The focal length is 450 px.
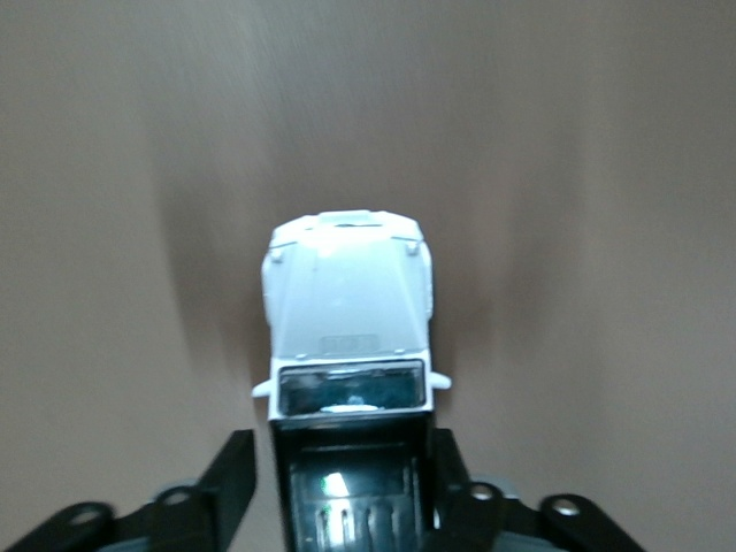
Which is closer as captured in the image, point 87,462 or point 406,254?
point 406,254

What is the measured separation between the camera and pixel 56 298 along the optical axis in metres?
0.16

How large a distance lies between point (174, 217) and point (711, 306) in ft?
0.65

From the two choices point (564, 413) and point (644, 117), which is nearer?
point (644, 117)

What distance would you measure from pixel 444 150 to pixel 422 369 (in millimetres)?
74

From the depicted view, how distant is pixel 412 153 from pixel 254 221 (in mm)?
58

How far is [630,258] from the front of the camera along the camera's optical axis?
16.0 cm

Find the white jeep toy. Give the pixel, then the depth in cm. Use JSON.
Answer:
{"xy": [349, 316], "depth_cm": 12.6}

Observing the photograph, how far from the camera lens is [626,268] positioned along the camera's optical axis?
161mm

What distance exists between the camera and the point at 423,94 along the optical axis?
0.482 feet

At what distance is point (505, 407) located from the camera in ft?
0.56

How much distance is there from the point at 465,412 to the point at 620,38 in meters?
0.14

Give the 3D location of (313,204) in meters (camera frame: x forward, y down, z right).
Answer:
(0.153, -0.026, -0.020)

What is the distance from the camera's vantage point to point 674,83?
0.15 m

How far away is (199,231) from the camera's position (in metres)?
0.15

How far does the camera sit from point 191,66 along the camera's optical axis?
0.468ft

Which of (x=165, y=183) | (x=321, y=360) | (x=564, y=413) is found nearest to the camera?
(x=321, y=360)

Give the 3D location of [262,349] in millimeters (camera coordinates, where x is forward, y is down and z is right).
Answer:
(162, 25, -39)
